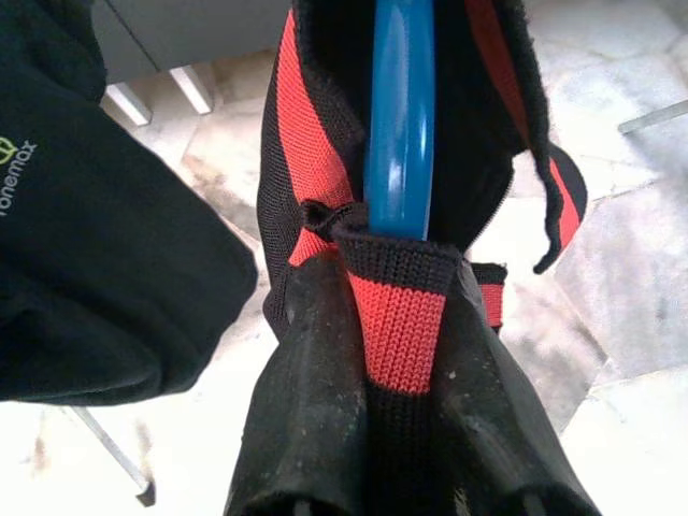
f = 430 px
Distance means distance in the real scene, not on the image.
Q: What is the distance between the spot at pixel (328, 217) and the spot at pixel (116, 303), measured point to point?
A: 49.0 centimetres.
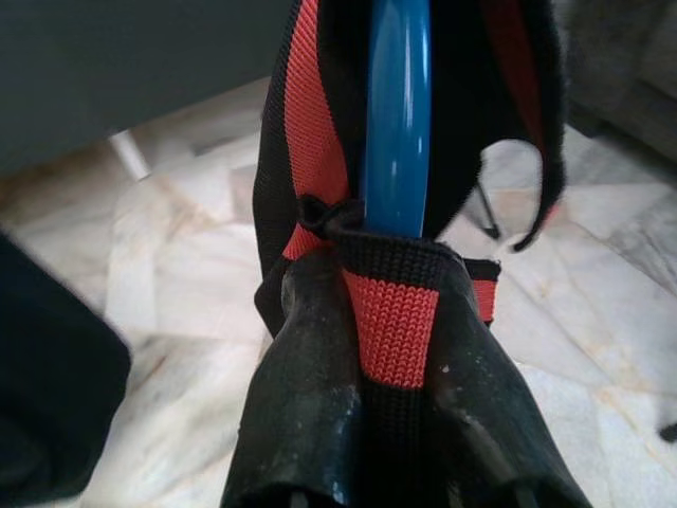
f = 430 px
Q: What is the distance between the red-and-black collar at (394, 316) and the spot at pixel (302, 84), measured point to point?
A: 5.4 centimetres.
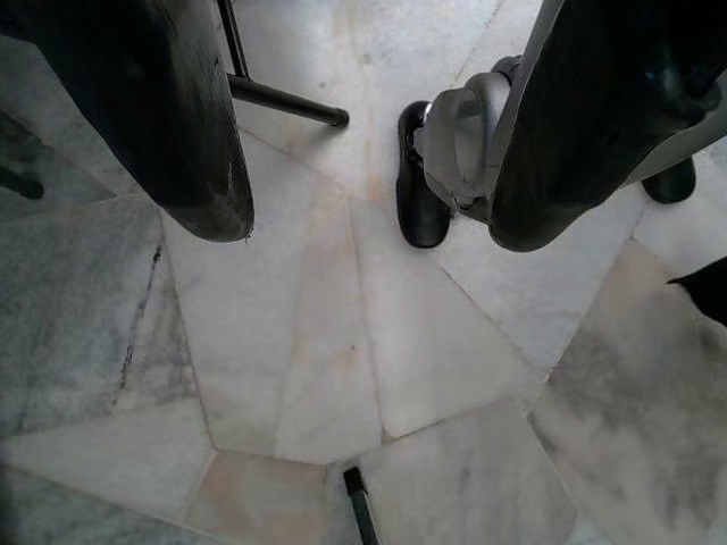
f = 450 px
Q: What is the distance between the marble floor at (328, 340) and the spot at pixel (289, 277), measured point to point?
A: 10.0 centimetres.
